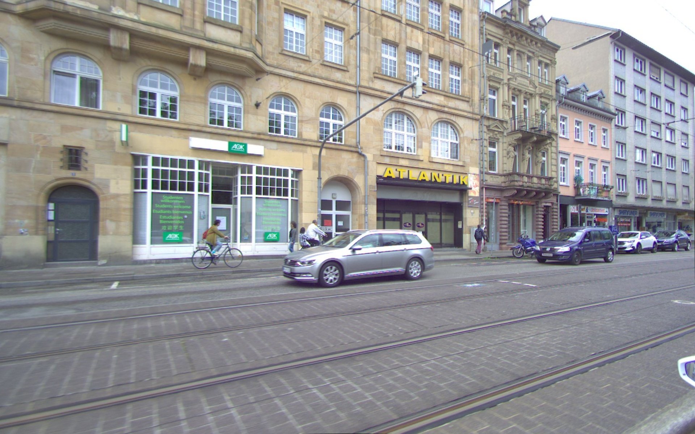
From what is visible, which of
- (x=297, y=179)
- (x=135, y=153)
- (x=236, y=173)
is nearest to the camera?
(x=135, y=153)

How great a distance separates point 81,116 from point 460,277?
13960mm

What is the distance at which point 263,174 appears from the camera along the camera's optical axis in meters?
16.0

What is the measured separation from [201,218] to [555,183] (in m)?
25.7

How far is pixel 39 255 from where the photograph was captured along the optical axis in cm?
1208

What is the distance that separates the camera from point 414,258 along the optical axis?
34.6ft

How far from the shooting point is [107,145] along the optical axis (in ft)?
43.1

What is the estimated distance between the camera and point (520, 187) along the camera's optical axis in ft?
79.6

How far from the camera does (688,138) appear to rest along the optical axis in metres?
42.5

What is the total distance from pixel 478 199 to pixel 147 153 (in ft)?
61.9

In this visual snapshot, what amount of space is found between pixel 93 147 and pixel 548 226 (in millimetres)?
28876

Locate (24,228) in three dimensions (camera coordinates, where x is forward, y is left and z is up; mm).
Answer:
(11944, 10905, -291)

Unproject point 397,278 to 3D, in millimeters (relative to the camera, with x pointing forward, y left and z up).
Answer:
(10309, -1373, -1641)

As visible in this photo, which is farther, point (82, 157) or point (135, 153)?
point (135, 153)

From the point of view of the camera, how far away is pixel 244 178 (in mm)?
15738

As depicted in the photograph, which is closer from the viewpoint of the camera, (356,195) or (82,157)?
(82,157)

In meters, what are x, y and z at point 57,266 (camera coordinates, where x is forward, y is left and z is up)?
(12.15, 9.98, -1.55)

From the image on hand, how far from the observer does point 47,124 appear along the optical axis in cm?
1226

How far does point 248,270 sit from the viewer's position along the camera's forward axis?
12467 mm

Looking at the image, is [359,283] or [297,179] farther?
[297,179]

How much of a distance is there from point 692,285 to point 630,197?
3249 cm

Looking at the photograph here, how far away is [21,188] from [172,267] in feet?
18.3

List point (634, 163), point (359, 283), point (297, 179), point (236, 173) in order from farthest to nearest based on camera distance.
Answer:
point (634, 163) → point (297, 179) → point (236, 173) → point (359, 283)
